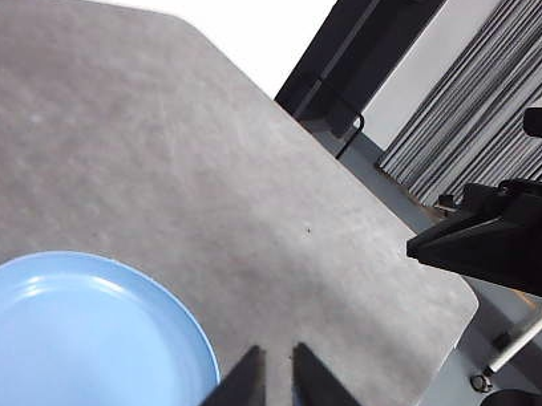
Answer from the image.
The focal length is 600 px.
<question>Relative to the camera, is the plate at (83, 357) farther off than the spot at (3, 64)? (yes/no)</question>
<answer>no</answer>
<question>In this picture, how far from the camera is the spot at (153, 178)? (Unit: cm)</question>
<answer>71.4cm</answer>
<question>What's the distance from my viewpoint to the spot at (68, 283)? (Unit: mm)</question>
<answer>500mm</answer>
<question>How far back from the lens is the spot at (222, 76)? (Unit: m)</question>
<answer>1.098m</answer>
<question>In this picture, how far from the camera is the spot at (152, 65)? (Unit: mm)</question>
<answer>953mm</answer>
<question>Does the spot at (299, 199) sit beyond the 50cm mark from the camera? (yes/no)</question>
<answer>yes</answer>
